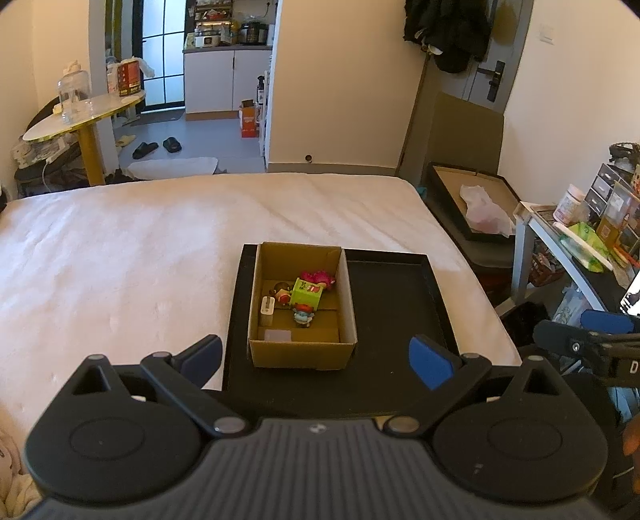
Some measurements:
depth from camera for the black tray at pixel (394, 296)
0.604 metres

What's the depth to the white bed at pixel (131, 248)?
0.614 metres

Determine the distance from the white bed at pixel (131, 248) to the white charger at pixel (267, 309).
0.403 metres

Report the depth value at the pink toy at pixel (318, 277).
0.557 metres

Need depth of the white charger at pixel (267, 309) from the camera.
0.482 metres

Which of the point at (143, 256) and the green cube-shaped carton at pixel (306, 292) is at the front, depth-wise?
The green cube-shaped carton at pixel (306, 292)

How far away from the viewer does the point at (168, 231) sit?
0.674 metres

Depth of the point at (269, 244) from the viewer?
0.520 metres

